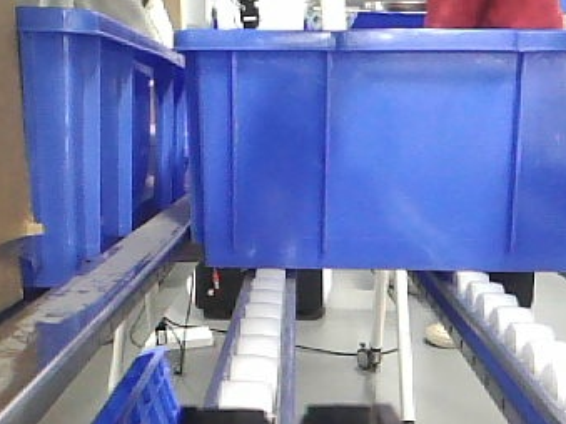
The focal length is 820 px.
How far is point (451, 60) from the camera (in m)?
0.572
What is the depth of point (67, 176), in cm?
48.9
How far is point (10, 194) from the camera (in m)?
0.441
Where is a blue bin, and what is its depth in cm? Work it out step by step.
Location: (423, 149)
Edge pixels: (425, 269), (428, 31)
Size in pixels = sqrt((428 - 425)^2 + (269 - 31)^2) = 238 px
Real size: about 17.1 cm
Distance = focal length * real size / size in pixels = 820 * 17.1 / 238 = 58.9 cm
